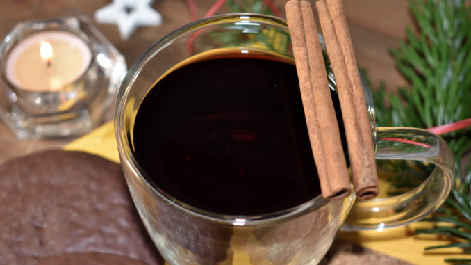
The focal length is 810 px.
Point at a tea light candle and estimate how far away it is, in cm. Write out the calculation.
Pixel: (47, 60)
Endpoints: (5, 72), (89, 50)
Size in pixels = √((89 - 5)² + (72 - 50)²) = 87 px
True size ≈ 3.9 cm
Depth = focal length × true size / size in pixels = 810 × 3.9 / 87 = 36.3 cm
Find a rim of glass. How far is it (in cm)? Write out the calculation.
Pixel: (126, 140)
Endpoints: (155, 42), (245, 224)
Size in pixels = √((245 - 155)² + (224 - 42)²) = 203 px
True size ≈ 6.4 cm
Depth = focal length × true size / size in pixels = 810 × 6.4 / 203 = 25.5 cm
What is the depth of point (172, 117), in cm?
27.6
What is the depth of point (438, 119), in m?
0.315
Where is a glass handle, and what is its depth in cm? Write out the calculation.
Pixel: (414, 197)
Endpoints: (374, 227), (436, 135)
Size in pixels = √((436 - 374)² + (227 - 135)²) = 111 px
True size ≈ 3.8 cm
Depth = focal length × true size / size in pixels = 810 × 3.8 / 111 = 27.7 cm
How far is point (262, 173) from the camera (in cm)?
26.0
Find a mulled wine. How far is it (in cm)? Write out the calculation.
Pixel: (229, 134)
Endpoints: (137, 113), (344, 149)
Size in pixels = √((344 - 137)² + (149 - 113)²) = 210 px
True size ≈ 7.0 cm
Depth = focal length × true size / size in pixels = 810 × 7.0 / 210 = 27.0 cm
